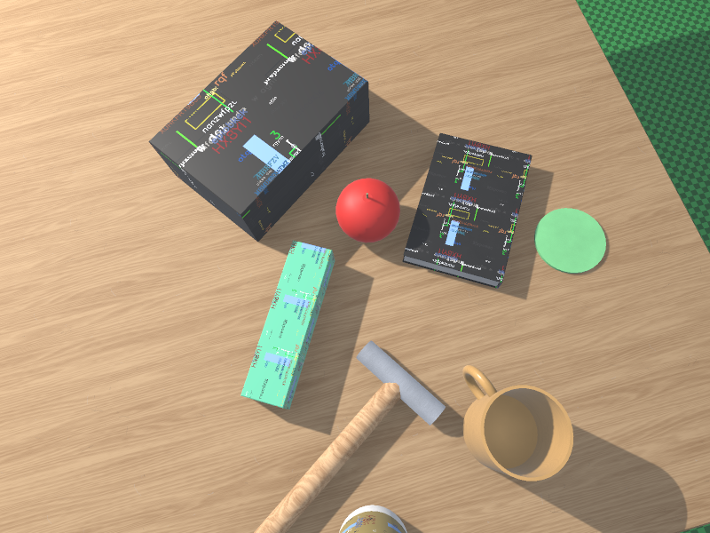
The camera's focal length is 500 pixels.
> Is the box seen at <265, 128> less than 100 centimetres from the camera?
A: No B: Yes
B
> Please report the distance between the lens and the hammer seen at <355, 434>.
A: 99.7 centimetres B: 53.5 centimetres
B
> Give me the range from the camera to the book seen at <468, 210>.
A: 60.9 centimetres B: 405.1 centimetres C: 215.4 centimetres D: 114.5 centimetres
A
